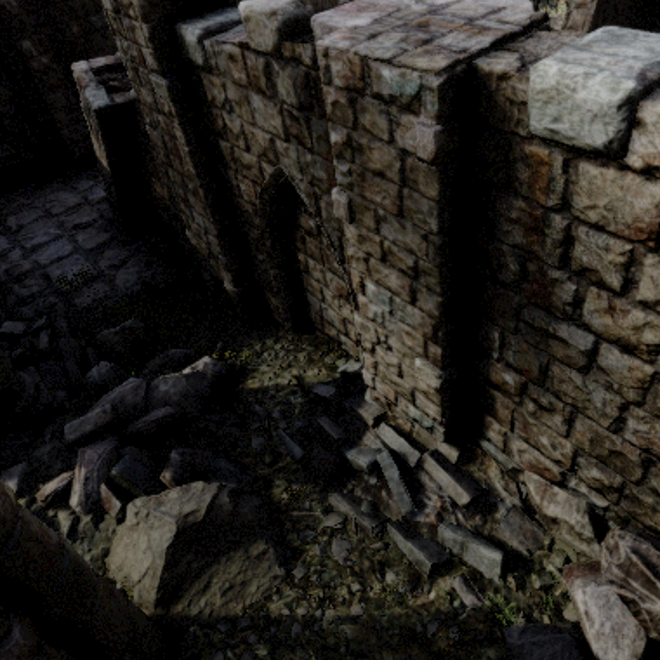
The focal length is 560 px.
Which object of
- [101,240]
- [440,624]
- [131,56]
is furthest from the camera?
[101,240]

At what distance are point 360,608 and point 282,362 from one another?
413 cm

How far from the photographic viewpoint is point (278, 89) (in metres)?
5.60

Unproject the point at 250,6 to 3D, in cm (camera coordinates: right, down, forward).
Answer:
(-77, -316, 512)

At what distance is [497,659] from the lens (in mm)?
5181

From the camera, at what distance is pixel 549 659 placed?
4.99 metres

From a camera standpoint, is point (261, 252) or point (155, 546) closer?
point (155, 546)

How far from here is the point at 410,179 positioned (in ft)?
13.9

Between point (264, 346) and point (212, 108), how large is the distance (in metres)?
4.01

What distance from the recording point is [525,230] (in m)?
4.07

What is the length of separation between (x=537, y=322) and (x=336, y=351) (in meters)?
4.74

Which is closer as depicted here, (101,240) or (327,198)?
(327,198)

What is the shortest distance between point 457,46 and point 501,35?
34cm

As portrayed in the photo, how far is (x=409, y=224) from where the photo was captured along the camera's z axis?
458cm

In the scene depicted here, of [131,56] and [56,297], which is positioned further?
[56,297]

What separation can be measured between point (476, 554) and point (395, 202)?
3.66 meters

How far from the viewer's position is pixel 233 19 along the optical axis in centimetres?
639

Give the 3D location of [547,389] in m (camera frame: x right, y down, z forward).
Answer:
(1.96, 0.52, 4.99)

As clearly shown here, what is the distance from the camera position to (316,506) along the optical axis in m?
6.82

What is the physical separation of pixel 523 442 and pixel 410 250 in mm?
2466

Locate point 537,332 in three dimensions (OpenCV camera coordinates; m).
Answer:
(1.76, 0.01, 4.65)

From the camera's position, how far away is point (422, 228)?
4.46 meters

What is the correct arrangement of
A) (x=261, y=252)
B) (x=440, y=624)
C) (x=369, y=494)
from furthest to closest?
(x=261, y=252), (x=369, y=494), (x=440, y=624)
